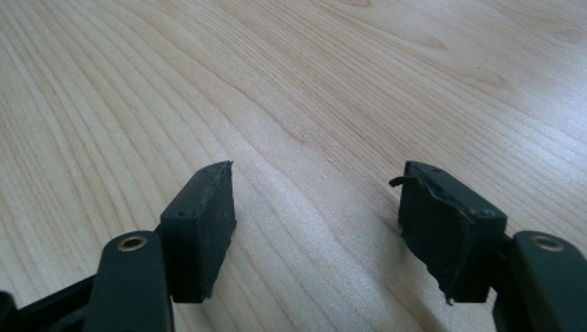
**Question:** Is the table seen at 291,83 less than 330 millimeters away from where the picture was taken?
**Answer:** Yes.

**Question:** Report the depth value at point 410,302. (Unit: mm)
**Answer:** 94 millimeters.

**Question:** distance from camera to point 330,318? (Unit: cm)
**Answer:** 9.1 centimeters.

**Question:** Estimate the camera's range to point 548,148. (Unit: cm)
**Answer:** 12.3 centimeters.

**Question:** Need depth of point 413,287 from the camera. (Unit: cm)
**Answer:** 9.6 centimeters.

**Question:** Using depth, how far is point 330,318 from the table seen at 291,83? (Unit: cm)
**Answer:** 10.0 centimeters.

